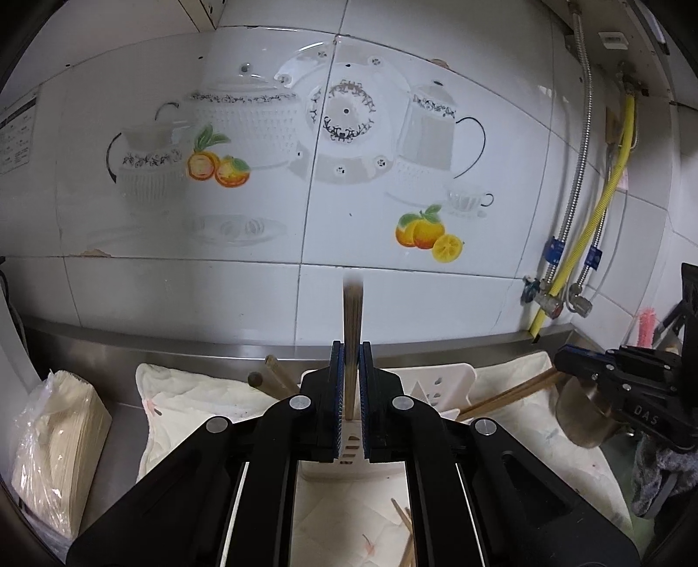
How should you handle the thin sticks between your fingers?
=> Keep a firm, even grip and hold them upright so that none slip out.
I'm checking: the point at pixel 441,384 further than 70 cm from the camera?
=> no
Say how far the spot at pixel 173,183 is from the point at pixel 441,384. (in cm) Reply in plain English.
=> Around 36.7 cm, point to point.
depth of the spot at pixel 303,259 relative to the spot at pixel 249,112, how much more
(in cm) Reply in plain English.
=> Just about 8.0 cm.
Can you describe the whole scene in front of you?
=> I'm facing a tiled wall decorated with pictures of pitchers, dishes and fruit, above a metal counter. On the counter are a pale quilted cloth, a white slotted holder and a clear plastic bag with something pale inside, while a yellow hose and metal pipes run down the wall on the right. My black gripper is holding some thin wooden sticks upright in the middle.
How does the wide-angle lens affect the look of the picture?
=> Straight lines bow, with dark corners.
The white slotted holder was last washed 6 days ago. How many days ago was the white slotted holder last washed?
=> It was last washed 6 days ago.
